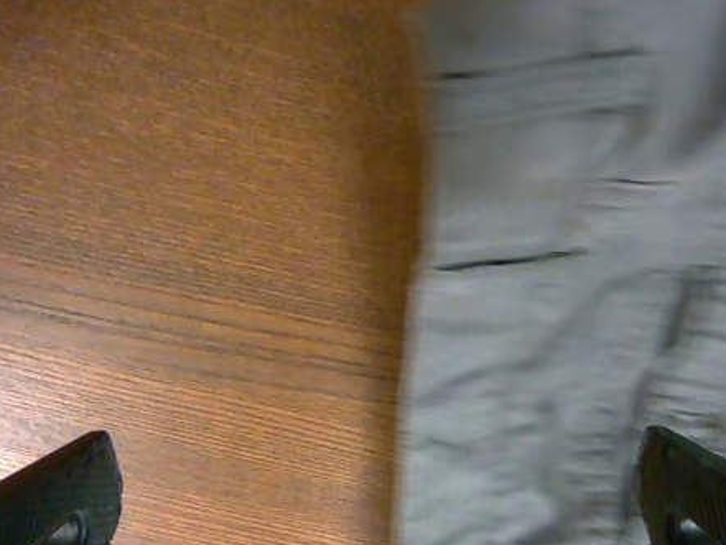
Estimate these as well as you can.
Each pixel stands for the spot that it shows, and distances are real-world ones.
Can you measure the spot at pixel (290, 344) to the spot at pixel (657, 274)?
5.9 in.
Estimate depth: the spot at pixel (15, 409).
8.5 in.
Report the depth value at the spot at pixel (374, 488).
8.7 in.
